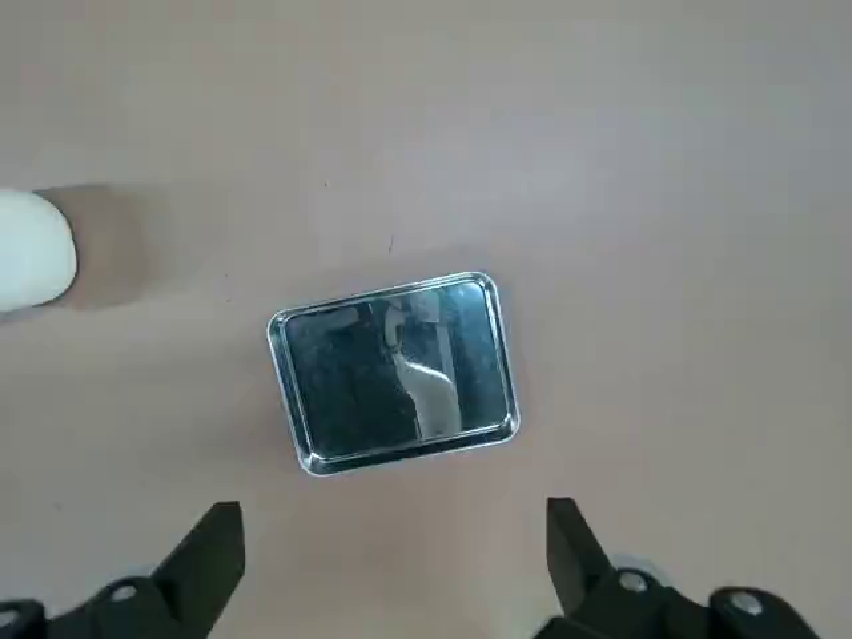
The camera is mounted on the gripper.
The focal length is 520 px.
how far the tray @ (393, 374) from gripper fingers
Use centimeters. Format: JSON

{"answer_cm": 44.7}

